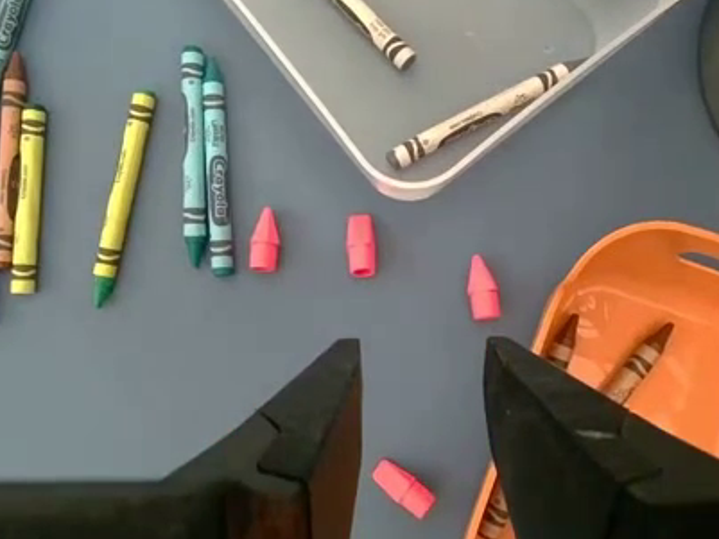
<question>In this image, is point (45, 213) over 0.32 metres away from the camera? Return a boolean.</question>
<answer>false</answer>
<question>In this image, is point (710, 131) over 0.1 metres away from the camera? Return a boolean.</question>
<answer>true</answer>
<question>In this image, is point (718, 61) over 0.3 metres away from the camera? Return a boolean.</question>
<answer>false</answer>
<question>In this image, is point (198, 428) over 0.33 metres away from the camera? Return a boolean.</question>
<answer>false</answer>
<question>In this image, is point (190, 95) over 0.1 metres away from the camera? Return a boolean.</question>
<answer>true</answer>
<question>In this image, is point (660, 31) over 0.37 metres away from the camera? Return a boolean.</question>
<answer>false</answer>
